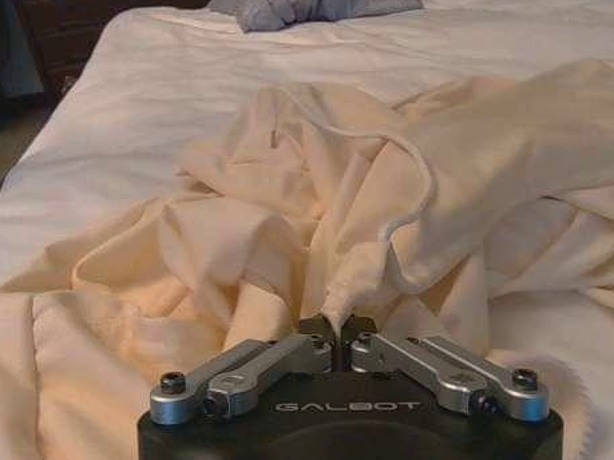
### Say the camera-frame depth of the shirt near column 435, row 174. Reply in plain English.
Its depth is about 23.4 cm.

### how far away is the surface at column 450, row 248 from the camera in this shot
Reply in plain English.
Looks like 23.0 cm.

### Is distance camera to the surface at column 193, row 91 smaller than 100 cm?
yes

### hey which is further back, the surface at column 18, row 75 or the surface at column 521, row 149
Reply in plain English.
The surface at column 18, row 75 is the farther one.

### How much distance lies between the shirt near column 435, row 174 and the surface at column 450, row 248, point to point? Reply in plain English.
It's about 3.3 cm.

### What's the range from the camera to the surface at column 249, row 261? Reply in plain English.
Around 25.8 cm.

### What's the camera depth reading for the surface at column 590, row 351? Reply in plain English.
About 23.6 cm.

